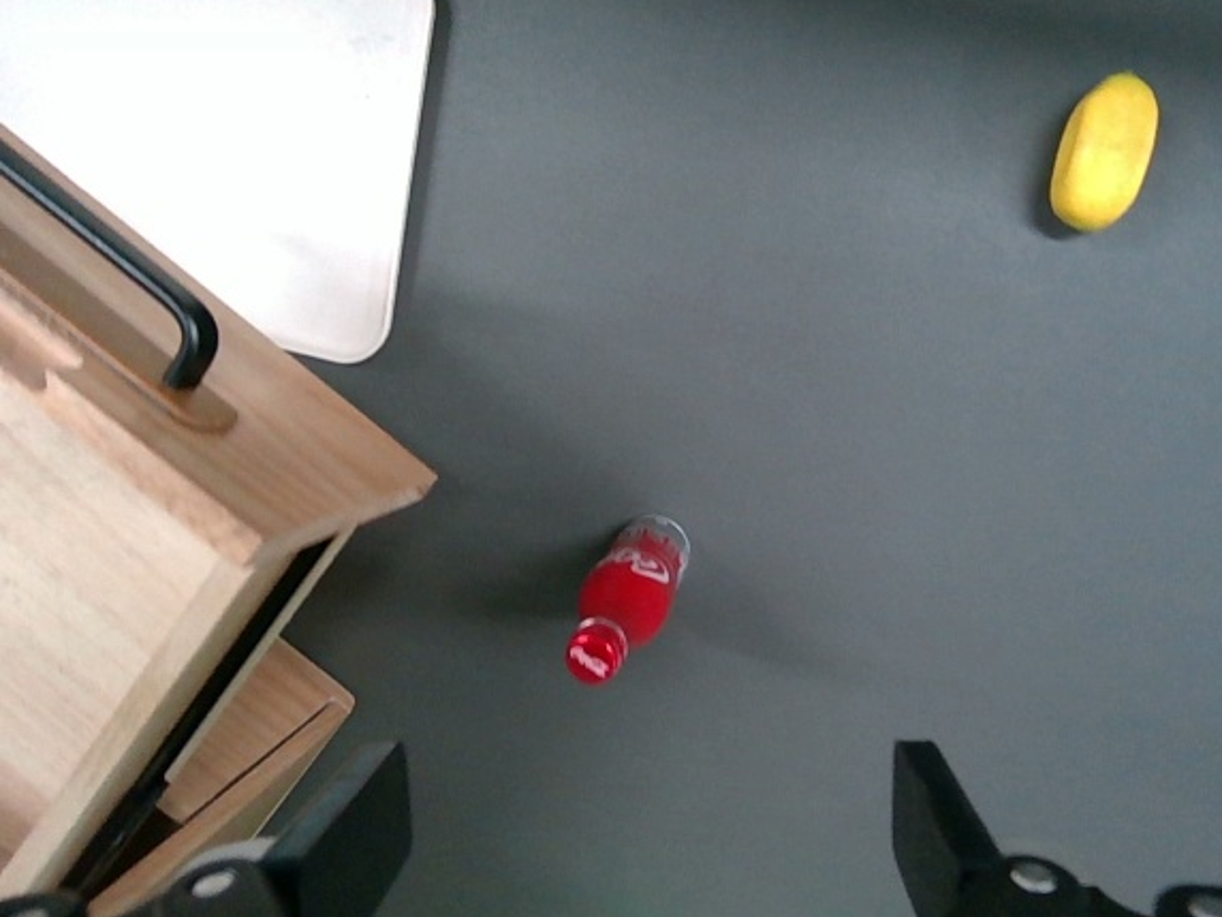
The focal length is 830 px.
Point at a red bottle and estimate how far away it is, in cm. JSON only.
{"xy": [629, 591], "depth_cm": 46.4}
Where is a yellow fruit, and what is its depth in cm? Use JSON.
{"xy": [1114, 122], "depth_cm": 46.8}
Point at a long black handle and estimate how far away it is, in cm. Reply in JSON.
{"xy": [197, 351], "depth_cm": 31.1}
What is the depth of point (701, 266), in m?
0.55
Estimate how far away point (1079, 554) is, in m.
0.57
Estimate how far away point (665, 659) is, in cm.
61.4
